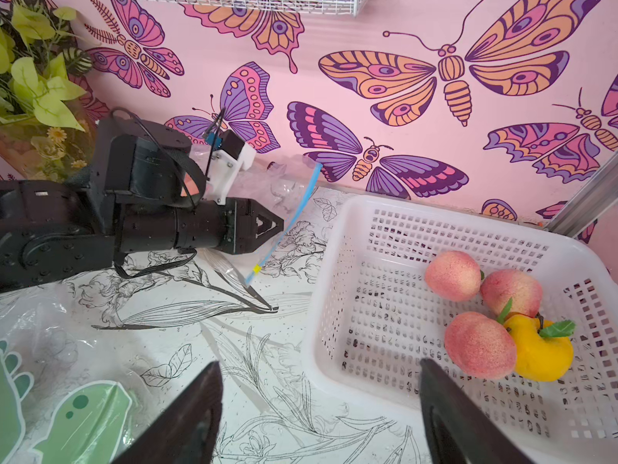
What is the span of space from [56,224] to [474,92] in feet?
1.75

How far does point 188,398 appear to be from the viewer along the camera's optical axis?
7.8 cm

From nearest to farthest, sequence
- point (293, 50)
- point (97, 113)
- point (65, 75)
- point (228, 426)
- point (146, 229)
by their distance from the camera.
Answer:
1. point (146, 229)
2. point (228, 426)
3. point (293, 50)
4. point (65, 75)
5. point (97, 113)

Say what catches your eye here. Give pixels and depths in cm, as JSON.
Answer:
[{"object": "yellow fruit", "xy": [538, 352], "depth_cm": 29.5}, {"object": "white basket", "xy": [341, 281], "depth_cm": 36.9}]

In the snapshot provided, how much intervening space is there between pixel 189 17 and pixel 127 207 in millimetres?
379

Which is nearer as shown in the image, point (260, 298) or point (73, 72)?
point (260, 298)

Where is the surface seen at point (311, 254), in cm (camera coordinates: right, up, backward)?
(0.6, -3.7, -46.9)

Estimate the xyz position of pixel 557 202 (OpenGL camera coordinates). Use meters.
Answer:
(0.477, 0.053, -0.476)

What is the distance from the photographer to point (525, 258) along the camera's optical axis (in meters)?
0.38

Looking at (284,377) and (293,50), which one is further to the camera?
(293,50)

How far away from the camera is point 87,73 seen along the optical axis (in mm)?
556

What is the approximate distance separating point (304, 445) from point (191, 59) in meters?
0.61

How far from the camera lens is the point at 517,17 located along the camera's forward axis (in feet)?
1.06

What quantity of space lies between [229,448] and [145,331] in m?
0.20

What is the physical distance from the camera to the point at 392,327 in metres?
0.38

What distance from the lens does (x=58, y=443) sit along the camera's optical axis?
314 millimetres

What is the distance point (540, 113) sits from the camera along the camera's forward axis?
0.39 m

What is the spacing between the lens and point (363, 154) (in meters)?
0.53
